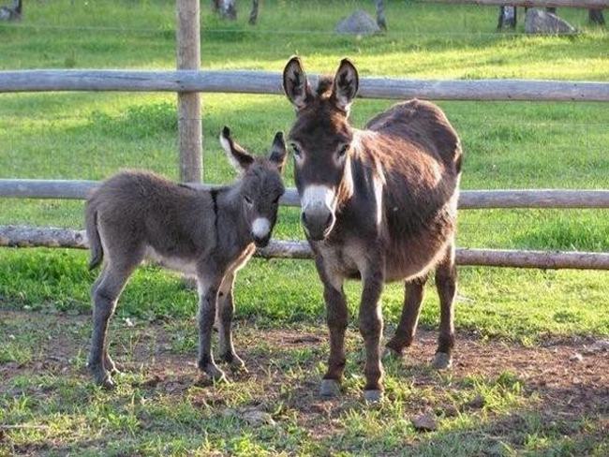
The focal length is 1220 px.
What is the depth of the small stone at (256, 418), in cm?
587.9
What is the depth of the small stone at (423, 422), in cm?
573.8
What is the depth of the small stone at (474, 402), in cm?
614.5
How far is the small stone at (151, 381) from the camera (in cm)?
651.6
